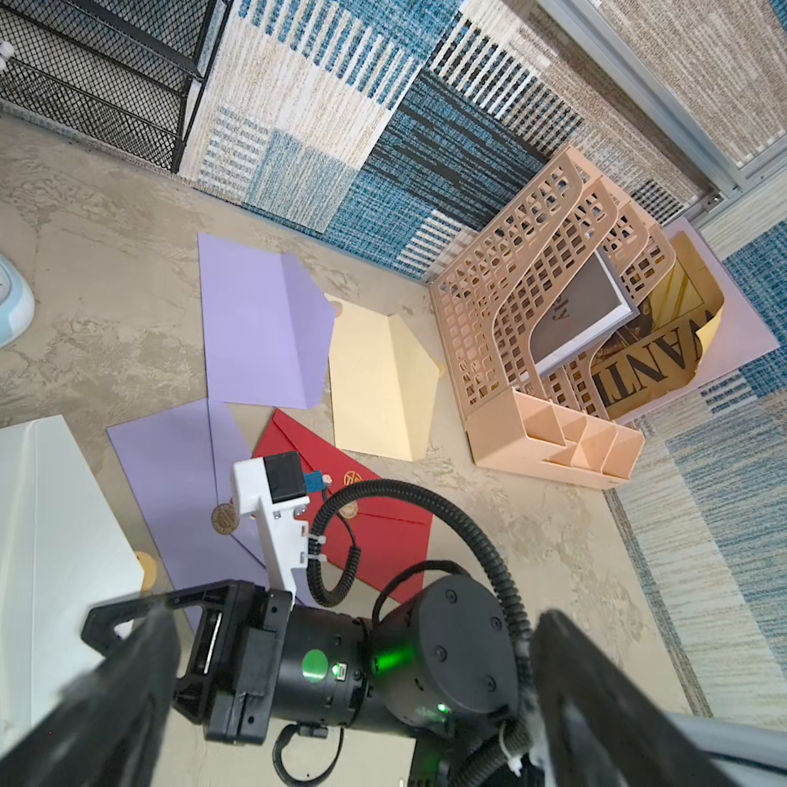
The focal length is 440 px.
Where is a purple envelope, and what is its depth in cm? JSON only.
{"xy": [266, 307], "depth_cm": 53.5}
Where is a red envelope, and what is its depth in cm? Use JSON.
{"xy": [389, 523], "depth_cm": 47.8}
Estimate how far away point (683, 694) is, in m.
0.612
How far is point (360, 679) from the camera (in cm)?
23.9
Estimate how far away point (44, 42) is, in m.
0.424
